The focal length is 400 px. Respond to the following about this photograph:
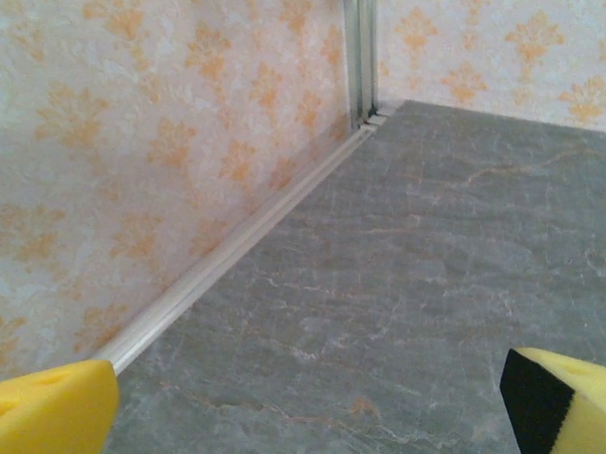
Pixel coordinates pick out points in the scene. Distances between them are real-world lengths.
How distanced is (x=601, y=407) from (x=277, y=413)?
0.239 m

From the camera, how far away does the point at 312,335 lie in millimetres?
310

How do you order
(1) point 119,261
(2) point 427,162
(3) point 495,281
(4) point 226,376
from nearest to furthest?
(4) point 226,376 → (3) point 495,281 → (1) point 119,261 → (2) point 427,162

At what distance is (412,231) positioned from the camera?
0.381 m

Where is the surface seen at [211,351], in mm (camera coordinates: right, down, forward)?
(-72, 98, 313)

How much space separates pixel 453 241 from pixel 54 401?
343 millimetres

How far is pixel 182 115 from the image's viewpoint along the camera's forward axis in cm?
38.1

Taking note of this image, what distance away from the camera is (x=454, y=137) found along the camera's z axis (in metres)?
0.496

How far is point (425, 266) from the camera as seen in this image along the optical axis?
346 mm

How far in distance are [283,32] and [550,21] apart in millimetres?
297

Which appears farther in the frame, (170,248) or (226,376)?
(170,248)

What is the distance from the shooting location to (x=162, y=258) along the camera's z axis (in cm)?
41.8

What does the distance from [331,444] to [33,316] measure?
26.2 cm

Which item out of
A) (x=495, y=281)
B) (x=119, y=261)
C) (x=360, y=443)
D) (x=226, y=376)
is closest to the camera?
(x=360, y=443)

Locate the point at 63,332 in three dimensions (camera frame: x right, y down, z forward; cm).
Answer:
(-21.5, 9.5, 35.3)

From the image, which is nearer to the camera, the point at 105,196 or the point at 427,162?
the point at 105,196

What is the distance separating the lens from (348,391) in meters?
0.274

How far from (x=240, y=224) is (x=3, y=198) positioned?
255 millimetres

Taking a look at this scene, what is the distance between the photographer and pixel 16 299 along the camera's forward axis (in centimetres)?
31.2

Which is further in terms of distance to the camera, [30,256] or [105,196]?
[105,196]

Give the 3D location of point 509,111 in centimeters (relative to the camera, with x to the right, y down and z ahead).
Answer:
(27.0, -15.1, 51.4)

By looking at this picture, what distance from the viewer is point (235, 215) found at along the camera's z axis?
48.9 cm

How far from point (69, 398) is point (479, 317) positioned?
28.9cm
